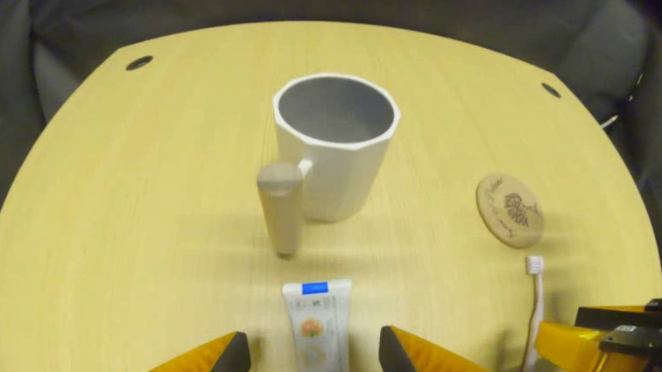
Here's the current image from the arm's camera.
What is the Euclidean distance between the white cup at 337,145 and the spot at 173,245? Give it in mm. 168 mm.
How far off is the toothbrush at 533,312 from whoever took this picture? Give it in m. 0.187 m.
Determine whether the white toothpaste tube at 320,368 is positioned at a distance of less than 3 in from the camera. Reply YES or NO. NO.
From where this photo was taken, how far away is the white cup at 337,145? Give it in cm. 14.5 cm.
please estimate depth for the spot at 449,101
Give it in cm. 35.5 cm.
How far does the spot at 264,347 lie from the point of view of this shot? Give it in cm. 16.1 cm.
